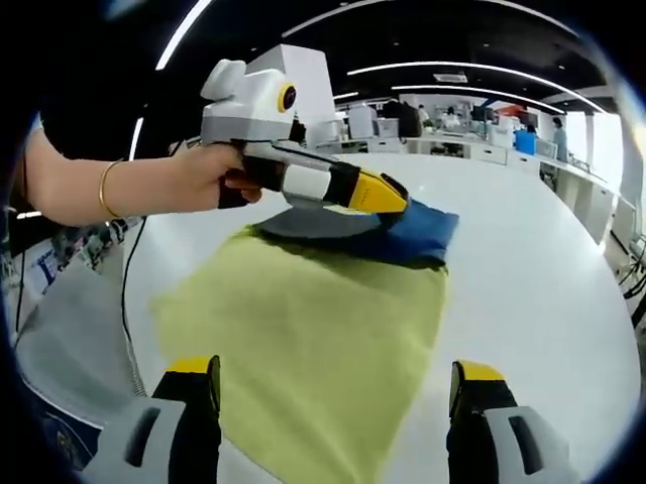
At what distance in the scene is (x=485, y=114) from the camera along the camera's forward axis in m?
3.22

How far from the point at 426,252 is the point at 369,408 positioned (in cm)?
17.6

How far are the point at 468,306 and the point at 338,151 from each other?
311.8 cm

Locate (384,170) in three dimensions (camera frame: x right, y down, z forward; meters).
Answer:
(0.172, -0.294, 0.641)

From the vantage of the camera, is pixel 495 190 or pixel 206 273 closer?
pixel 206 273

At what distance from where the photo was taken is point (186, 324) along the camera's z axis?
0.20m

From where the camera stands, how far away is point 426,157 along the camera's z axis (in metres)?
0.79

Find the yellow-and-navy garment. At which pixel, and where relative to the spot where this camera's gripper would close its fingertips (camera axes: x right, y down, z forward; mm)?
[312,333], offset (-27, 6, 45)

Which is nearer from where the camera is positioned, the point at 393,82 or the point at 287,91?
the point at 287,91

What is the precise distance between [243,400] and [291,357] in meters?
0.05

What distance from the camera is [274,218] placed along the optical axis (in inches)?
16.12

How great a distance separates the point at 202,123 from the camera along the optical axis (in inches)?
4.65

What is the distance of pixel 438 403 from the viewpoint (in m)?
0.10

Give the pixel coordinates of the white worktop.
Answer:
[544, 272]

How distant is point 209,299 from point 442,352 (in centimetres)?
25.6

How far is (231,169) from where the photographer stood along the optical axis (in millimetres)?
144

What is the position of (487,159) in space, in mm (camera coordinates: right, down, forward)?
(1556, -1013, 1544)

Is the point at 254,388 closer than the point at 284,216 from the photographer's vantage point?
Yes

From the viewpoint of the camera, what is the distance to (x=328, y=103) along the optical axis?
2.78 metres
